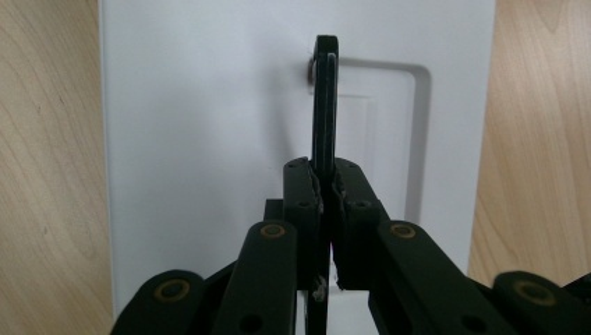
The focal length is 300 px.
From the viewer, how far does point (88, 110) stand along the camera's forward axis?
14.0 cm

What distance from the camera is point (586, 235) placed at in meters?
0.207

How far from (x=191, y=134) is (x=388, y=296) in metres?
0.101

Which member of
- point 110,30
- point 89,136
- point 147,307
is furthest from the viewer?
point 89,136

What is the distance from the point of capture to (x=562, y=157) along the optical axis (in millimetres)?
195

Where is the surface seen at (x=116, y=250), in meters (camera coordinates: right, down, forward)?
(-0.080, 0.037, 0.134)

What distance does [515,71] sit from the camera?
180 millimetres

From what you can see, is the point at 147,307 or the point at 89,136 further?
the point at 89,136

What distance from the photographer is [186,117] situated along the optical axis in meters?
0.128

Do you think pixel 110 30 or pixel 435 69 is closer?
pixel 110 30

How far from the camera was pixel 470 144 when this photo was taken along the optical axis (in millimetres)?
154

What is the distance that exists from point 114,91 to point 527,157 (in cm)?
23.0

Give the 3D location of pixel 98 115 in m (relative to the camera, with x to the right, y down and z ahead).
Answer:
(-0.092, -0.024, 0.141)

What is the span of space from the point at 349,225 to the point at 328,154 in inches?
1.05

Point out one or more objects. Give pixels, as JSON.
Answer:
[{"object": "thin black handle", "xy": [324, 98]}]

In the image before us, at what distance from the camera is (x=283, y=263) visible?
62 millimetres

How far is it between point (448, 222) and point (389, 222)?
10.6 centimetres

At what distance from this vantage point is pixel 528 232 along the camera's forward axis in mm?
198
